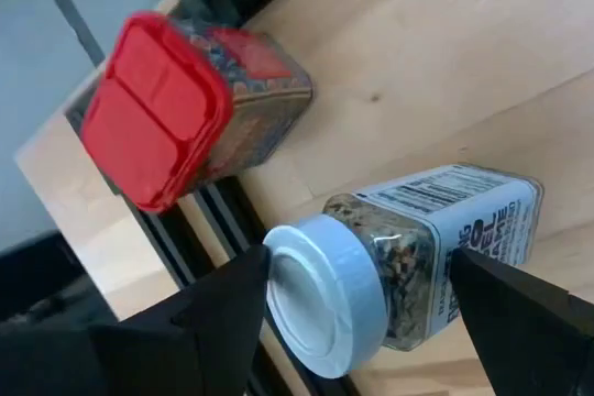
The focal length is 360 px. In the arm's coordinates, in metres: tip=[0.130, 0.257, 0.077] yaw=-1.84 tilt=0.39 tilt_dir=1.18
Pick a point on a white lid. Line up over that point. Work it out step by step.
White lid: pixel (337, 295)
Where the gripper would land: (353, 263)
Gap right in the picture ≈ 0.003 m
Gap up in the picture ≈ 0.003 m
Picture right, in the arm's axes = (cos(yaw), sin(yaw)) = (cos(-1.84), sin(-1.84)) = (-0.266, -0.964)
Picture up, in the arm's axes = (-sin(yaw), cos(yaw)) = (0.964, -0.266)
Move = gap right · picture right + gap up · picture up = 0.003 · (-0.266, -0.964) + 0.003 · (0.964, -0.266) = (0.002, -0.004) m
Target = tip + move = (0.130, 0.257) + (0.002, -0.004) = (0.132, 0.253) m
Length of the move = √(0.002² + (-0.004)²) = 0.004 m
Lined up before the move (within 0.02 m)? 0.004 < 0.02, so yes
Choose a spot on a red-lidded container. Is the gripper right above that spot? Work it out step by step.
Red-lidded container: pixel (185, 105)
Where the gripper would land: (353, 263)
Gap right in the picture ≈ -0.057 m
Gap up in the picture ≈ 0.046 m
Picture right, in the arm's axes = (cos(yaw), sin(yaw)) = (cos(-1.84), sin(-1.84)) = (-0.266, -0.964)
Picture up, in the arm's axes = (-sin(yaw), cos(yaw)) = (0.964, -0.266)
Move = gap right · picture right + gap up · picture up = -0.057 · (-0.266, -0.964) + 0.046 · (0.964, -0.266) = (0.060, 0.043) m
Target = tip + move = (0.130, 0.257) + (0.060, 0.043) = (0.190, 0.300) m
Length of the move = √(0.060² + 0.043²) = 0.074 m
Lined up (within 0.02 m)? 0.074 ≥ 0.02, so no
